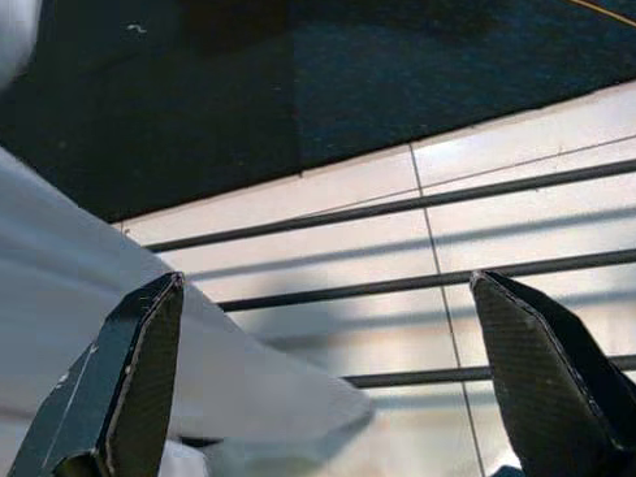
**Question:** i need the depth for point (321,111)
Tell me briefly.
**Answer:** Depth: 97.7 cm.

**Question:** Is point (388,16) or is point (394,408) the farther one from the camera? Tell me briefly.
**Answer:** That's point (388,16).

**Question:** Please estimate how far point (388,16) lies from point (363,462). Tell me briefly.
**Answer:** Looks like 75.5 cm.

